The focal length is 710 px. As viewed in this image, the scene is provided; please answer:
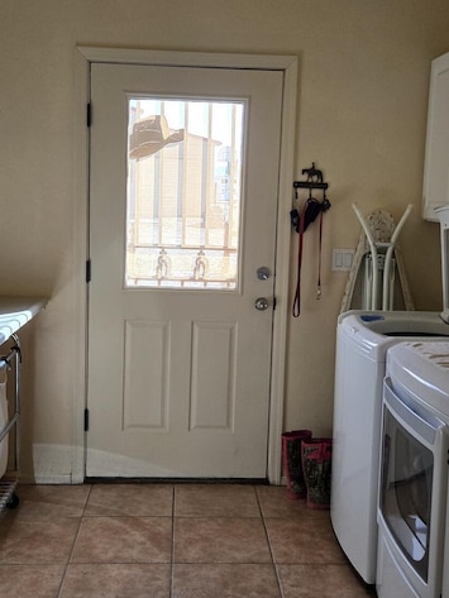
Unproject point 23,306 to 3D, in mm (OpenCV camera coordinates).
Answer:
(-865, 31, 3051)

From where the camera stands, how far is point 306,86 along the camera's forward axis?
3307mm

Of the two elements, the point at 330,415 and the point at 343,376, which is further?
the point at 330,415

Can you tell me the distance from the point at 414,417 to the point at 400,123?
1753 mm

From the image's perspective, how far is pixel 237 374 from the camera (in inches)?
137

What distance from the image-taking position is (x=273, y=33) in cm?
326

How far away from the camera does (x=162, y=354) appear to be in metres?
3.47

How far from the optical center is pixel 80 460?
11.5 ft

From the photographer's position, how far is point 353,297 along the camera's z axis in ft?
11.2

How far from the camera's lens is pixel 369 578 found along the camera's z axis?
259cm

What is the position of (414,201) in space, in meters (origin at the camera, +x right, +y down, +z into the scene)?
(0.92, -0.47, 3.42)

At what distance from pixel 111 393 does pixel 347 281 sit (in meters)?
1.27

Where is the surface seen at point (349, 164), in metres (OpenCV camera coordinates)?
(0.60, -0.64, 3.37)

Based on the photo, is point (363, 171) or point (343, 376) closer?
point (343, 376)

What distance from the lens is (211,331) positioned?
346 cm

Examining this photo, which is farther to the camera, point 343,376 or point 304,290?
point 304,290

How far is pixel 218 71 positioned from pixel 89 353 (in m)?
1.47

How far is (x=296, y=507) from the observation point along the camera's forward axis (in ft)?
10.9

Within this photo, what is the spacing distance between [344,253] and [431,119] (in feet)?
2.42

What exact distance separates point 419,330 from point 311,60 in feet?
4.48

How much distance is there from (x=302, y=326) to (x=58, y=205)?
1.31 metres
